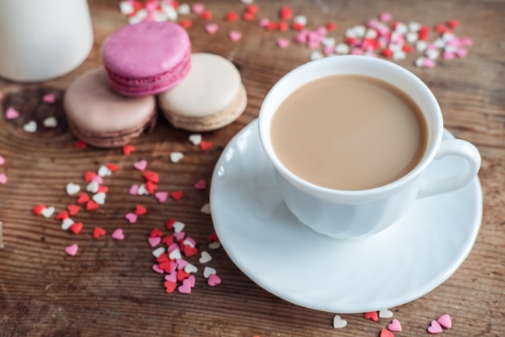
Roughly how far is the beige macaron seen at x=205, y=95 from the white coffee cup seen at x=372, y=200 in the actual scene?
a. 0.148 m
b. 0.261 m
a
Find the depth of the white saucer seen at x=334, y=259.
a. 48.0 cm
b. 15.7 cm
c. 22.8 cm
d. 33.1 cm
a
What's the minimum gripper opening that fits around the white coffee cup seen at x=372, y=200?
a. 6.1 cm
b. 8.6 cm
b
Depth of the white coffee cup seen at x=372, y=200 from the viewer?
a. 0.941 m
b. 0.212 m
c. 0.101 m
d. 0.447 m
d
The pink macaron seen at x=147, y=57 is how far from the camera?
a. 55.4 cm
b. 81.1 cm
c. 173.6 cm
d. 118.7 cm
a
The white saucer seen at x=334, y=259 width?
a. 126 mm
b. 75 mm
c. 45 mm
a
